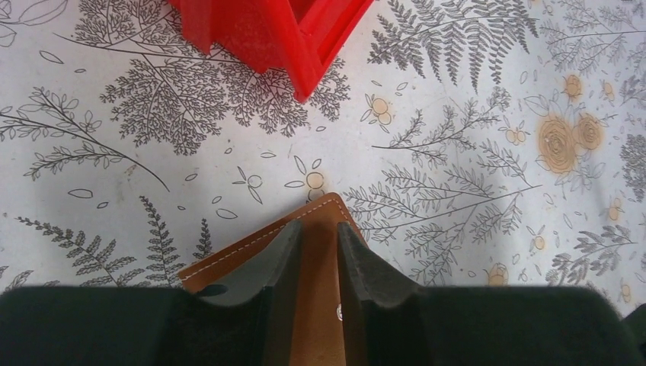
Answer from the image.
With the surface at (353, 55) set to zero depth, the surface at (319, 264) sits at -4 cm.
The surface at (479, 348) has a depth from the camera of 3 cm.
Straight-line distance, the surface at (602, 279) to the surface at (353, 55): 25 cm.
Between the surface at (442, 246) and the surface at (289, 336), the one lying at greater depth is the surface at (442, 246).
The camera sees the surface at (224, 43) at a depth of 15 cm.
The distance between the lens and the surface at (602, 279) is 25 cm.
